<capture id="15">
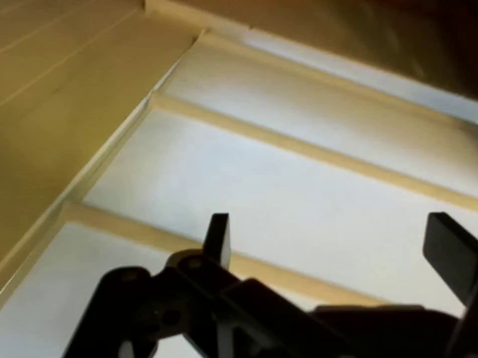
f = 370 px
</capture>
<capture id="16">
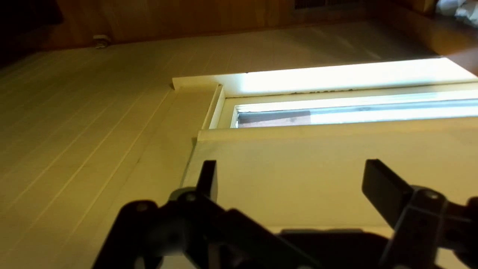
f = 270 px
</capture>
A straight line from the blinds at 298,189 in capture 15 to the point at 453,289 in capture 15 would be 352 millimeters long.
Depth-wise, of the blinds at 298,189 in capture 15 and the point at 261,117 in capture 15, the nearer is the blinds at 298,189 in capture 15.
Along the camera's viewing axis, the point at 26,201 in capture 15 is 400 millimeters out.
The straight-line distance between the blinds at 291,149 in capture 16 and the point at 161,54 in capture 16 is 893 millimeters.
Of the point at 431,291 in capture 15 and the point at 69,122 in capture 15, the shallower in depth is the point at 431,291 in capture 15.
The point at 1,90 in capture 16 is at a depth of 1037 millimeters.
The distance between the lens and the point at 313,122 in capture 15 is 600 millimeters.
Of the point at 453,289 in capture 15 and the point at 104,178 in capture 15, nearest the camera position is the point at 453,289 in capture 15.
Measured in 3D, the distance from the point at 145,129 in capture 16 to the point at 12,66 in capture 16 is 1112 millimeters.
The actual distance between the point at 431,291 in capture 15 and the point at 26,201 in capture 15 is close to 456 millimeters.
